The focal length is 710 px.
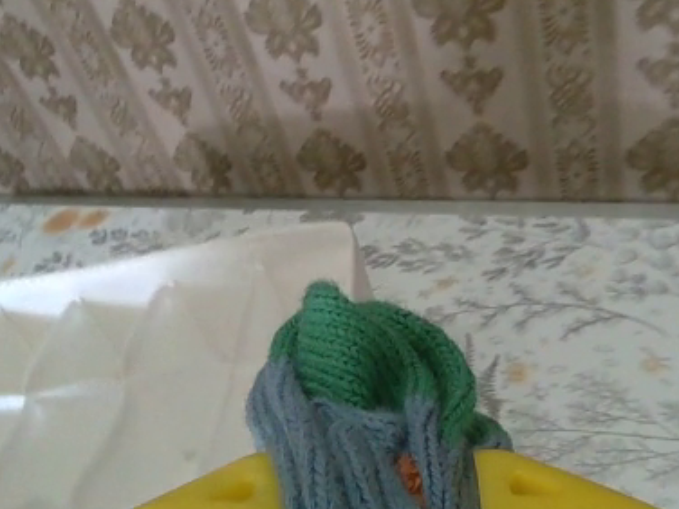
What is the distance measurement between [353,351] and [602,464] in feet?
1.070

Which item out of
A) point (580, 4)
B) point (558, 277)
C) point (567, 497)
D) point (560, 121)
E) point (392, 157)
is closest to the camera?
point (567, 497)

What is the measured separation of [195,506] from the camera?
79 mm

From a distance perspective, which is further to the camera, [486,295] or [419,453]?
[486,295]

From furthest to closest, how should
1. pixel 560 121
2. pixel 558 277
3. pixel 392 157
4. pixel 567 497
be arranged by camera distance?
pixel 392 157 → pixel 560 121 → pixel 558 277 → pixel 567 497

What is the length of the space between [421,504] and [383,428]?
0.010 m

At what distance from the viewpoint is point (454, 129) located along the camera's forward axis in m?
0.556

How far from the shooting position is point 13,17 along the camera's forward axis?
2.120 ft

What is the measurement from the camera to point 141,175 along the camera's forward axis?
73.8cm

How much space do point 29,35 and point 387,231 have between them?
1.259ft

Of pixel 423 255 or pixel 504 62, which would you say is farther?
pixel 423 255

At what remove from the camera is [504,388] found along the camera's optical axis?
1.409 feet

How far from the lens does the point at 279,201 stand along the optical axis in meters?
0.662

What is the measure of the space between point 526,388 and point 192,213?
0.372m

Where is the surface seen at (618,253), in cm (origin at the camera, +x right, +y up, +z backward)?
(19.4, 0.1, -48.2)

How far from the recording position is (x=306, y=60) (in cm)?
56.2

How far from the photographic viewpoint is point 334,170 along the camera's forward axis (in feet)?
2.074

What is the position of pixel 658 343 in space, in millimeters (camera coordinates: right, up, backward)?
(193, -54, -420)

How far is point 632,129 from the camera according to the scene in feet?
1.634

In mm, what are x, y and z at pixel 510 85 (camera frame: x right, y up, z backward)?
(126, 125, -510)

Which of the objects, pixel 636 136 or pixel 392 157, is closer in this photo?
pixel 636 136

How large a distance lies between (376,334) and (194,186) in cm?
64.2

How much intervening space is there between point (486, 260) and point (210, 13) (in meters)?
0.295
